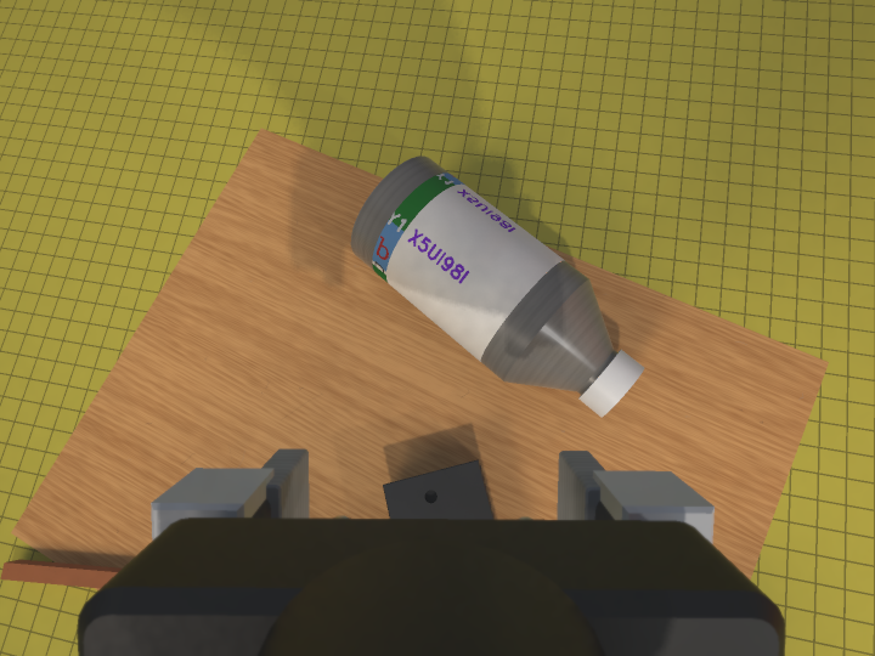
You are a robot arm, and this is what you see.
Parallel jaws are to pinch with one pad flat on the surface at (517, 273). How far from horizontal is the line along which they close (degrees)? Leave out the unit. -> 83
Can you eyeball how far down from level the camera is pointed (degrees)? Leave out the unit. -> 75
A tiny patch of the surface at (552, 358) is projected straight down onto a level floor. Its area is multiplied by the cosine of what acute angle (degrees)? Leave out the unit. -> 45
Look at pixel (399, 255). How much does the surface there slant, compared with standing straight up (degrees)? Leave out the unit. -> 47
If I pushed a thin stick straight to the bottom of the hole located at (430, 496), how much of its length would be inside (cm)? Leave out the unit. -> 0.5
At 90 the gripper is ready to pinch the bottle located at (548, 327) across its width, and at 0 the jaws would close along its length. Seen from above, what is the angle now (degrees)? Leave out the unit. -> 42
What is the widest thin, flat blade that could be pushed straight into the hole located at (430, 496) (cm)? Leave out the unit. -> 0.6
